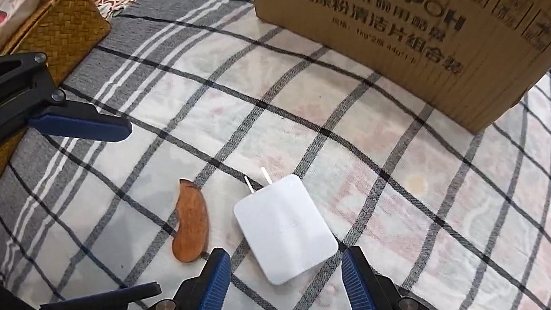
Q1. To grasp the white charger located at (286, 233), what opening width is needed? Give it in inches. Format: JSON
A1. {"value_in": 1.7}

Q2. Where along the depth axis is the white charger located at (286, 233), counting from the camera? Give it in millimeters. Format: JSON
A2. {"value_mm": 151}

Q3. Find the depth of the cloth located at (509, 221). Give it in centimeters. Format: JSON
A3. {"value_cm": 16.6}

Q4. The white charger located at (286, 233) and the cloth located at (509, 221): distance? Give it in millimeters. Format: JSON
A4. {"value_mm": 185}

